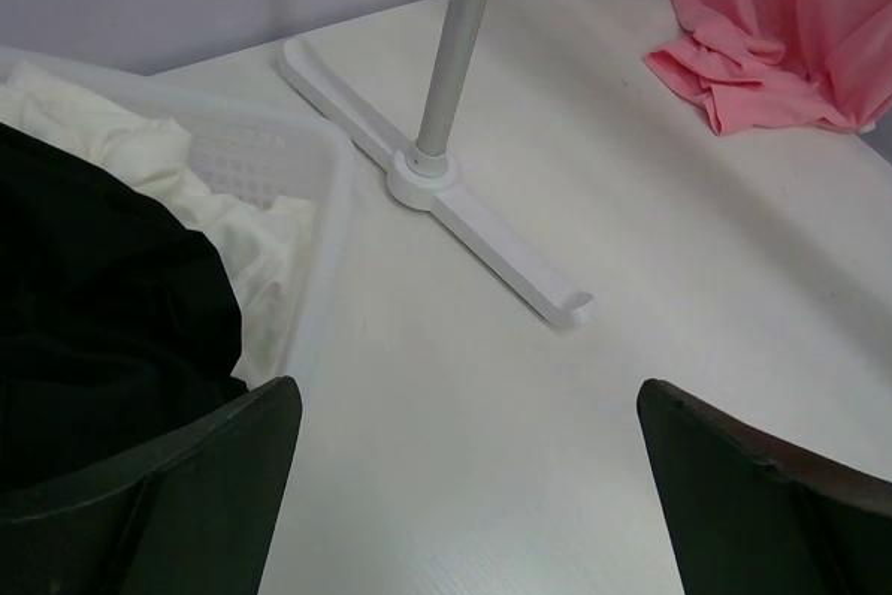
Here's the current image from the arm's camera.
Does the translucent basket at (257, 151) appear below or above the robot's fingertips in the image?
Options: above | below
above
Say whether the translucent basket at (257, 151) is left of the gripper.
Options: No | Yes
Yes
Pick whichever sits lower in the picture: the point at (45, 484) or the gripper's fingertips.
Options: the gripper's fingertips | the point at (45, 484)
the point at (45, 484)
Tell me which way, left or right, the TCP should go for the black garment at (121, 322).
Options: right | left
left
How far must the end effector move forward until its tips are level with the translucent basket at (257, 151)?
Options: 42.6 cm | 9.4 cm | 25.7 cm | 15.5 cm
25.7 cm
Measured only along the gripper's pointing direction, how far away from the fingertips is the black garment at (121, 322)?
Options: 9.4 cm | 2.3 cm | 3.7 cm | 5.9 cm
9.4 cm
